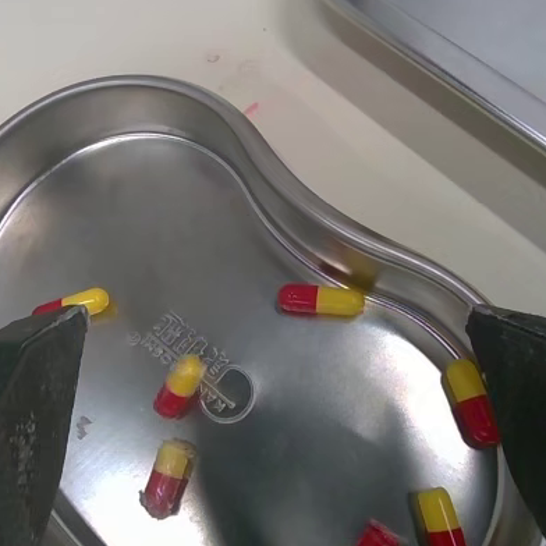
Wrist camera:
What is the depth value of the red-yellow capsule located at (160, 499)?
13.5 centimeters
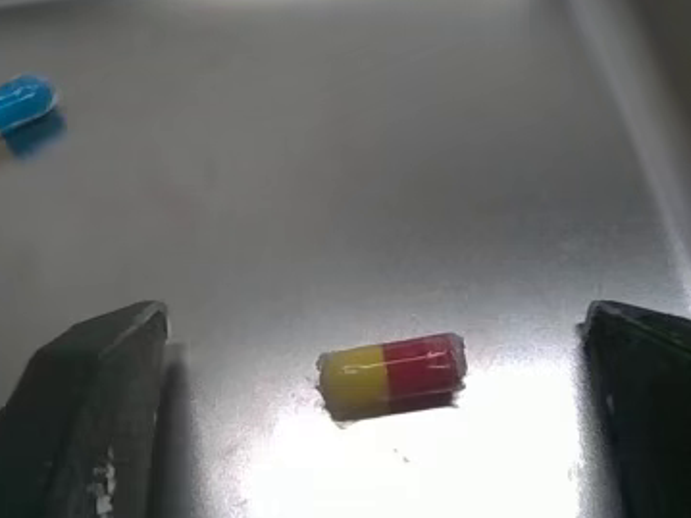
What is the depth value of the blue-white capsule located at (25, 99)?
13.0 centimeters
